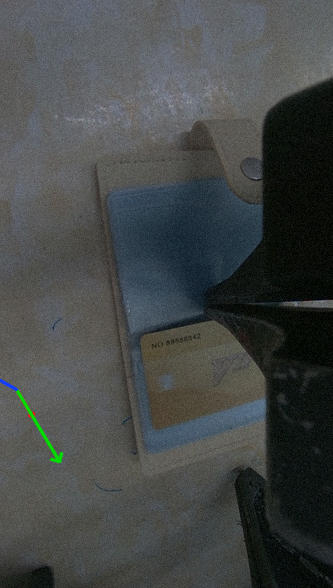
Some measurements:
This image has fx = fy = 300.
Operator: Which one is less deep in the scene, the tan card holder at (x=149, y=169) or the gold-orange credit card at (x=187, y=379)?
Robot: The tan card holder
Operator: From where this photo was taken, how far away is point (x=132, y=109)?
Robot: About 4.7 inches
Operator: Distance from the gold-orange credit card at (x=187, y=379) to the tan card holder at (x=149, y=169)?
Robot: About 4.0 inches
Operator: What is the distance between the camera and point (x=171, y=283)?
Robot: About 5.5 inches
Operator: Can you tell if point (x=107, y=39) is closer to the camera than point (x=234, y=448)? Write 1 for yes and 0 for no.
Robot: 1
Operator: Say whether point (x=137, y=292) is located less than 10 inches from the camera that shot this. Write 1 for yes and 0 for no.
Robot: 1
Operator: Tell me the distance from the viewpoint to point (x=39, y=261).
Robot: About 5.0 inches
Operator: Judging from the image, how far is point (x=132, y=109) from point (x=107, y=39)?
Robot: About 1.0 inches
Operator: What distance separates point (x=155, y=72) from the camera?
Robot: About 4.6 inches
